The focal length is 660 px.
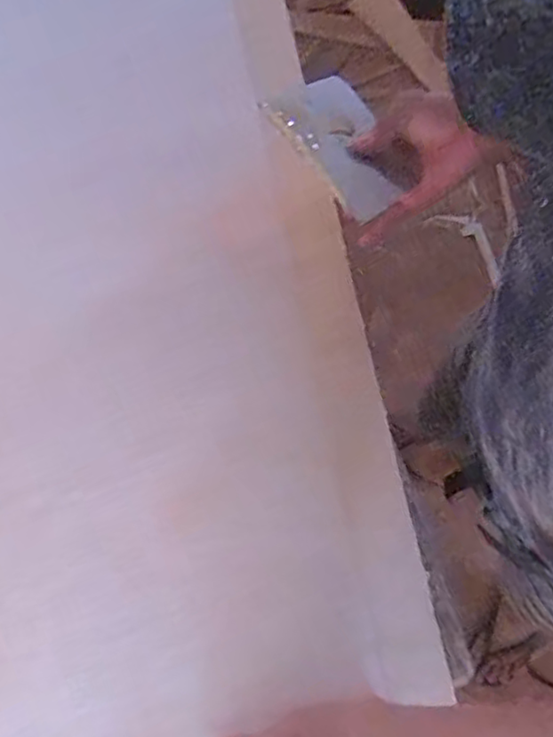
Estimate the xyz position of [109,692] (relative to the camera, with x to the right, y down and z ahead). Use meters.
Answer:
(-0.135, 0.262, 0.533)

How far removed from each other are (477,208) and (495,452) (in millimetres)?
285

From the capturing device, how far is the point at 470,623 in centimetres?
132.7

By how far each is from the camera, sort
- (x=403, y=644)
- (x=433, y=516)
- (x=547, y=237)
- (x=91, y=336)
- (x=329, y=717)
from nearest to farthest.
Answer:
1. (x=547, y=237)
2. (x=329, y=717)
3. (x=403, y=644)
4. (x=91, y=336)
5. (x=433, y=516)

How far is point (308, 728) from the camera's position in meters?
0.483

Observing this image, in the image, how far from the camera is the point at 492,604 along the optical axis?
132.7 cm

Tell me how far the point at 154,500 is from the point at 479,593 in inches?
36.92

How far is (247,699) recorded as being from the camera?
539 mm

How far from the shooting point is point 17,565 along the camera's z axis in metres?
0.564

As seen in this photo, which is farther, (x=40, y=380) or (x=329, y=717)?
(x=40, y=380)

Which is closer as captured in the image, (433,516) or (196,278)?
(196,278)

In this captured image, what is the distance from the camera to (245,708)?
53.6 cm

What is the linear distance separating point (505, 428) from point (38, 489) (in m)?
0.401

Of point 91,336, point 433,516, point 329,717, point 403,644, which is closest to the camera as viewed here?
point 329,717

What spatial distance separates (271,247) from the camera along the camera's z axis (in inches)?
25.83

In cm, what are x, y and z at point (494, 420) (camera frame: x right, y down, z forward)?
(14.0, 3.4, 41.8)

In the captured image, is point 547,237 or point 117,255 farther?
point 117,255

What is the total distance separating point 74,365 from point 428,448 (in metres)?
0.883

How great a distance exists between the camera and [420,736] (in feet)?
1.481

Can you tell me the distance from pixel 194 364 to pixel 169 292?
0.259 ft

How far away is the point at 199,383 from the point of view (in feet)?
2.050

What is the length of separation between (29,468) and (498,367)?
413 mm

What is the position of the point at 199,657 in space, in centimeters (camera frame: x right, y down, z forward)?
(-6.4, 24.1, 54.8)
